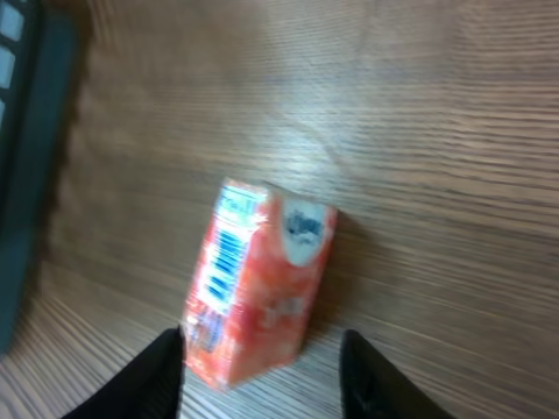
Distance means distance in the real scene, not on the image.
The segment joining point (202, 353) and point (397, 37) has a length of fifteen centimetres.
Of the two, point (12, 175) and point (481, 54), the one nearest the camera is point (481, 54).
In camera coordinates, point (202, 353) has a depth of fourteen centimetres.
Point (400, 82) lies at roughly sixteen centimetres from the camera.
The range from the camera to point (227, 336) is thirteen centimetres.
